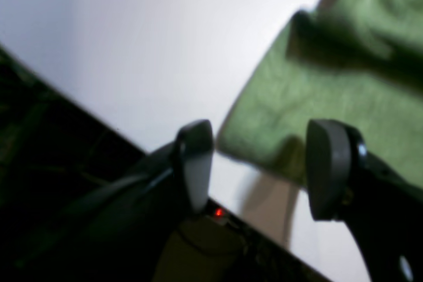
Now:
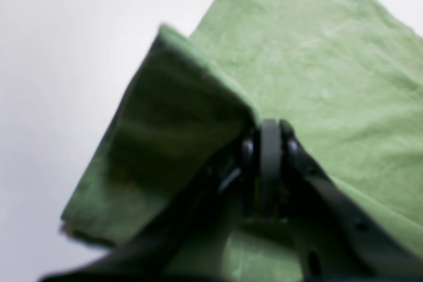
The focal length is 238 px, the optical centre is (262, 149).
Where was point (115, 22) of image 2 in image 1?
out of view
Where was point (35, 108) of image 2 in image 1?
out of view
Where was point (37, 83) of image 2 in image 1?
out of view
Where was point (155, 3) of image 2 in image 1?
out of view
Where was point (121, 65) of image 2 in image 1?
out of view
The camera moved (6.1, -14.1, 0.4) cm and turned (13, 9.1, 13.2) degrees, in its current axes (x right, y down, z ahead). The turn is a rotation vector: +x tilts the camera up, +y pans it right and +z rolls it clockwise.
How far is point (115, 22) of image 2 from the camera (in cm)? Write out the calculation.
In image 1: out of view, so can't triangulate
Depth by eye: about 19.1 cm
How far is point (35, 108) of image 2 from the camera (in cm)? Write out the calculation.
In image 1: out of view, so can't triangulate
Depth by eye: about 15.9 cm
